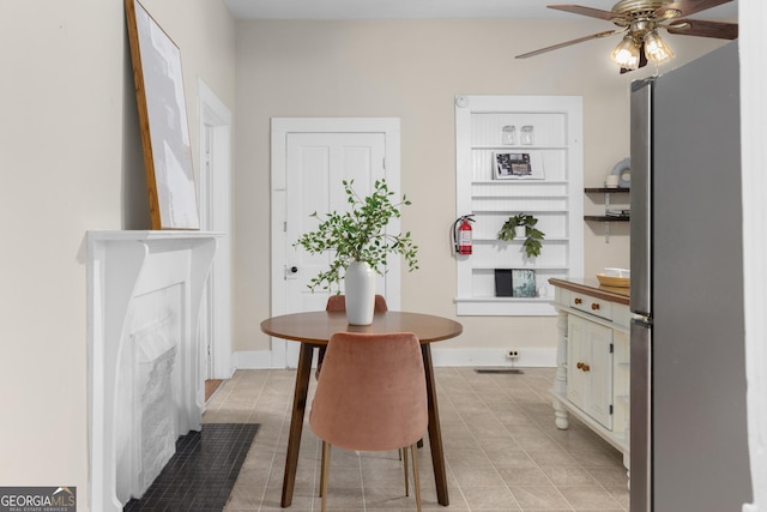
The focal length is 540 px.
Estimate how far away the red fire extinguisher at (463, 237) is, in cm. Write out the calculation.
Endpoints: (464, 215), (461, 255)
Actual size: about 35.1 cm
Size in the image = sqrt((464 - 461)^2 + (255 - 215)^2) = 40 px
Depth = focal length * actual size / size in the image = 540 * 35.1 / 40 = 473.9 cm
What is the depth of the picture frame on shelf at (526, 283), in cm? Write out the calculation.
Endpoints: (524, 269), (524, 297)
Actual size: about 25.5 cm
Size in the image = 297 - 269 = 28 px
Depth = focal length * actual size / size in the image = 540 * 25.5 / 28 = 491.8 cm
